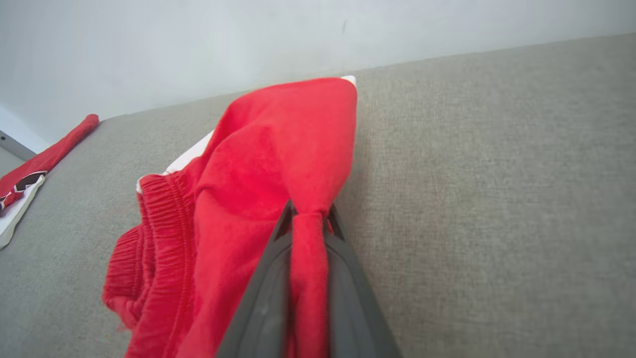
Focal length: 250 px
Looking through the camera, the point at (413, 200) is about 0.15 m away.
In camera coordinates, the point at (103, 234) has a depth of 0.21 m.
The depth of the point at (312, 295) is 0.07 m.
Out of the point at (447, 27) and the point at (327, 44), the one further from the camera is the point at (327, 44).
